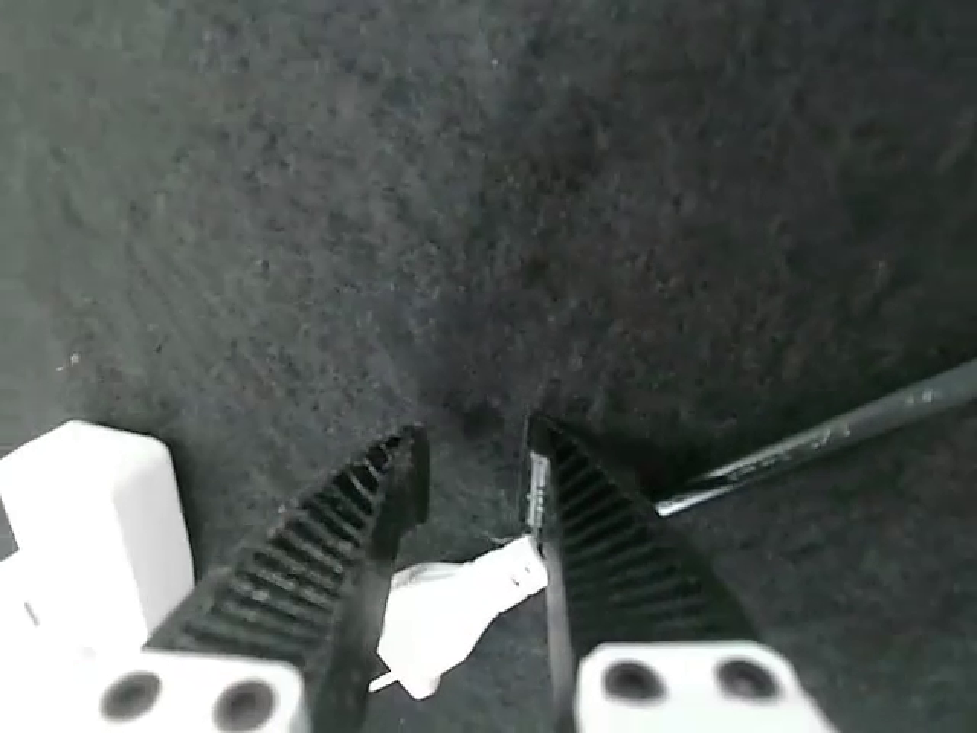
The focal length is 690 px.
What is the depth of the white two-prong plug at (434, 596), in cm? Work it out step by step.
True span: about 2.0 cm
Opposite edges: (408, 568), (478, 642)
Apparent span = sqrt((478 - 408)^2 + (642 - 568)^2) = 102 px
Depth = focal length * true span / apparent span = 690 * 2.0 / 102 = 13.5 cm
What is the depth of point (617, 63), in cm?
9.8
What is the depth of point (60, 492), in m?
0.141
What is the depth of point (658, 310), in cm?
10.7
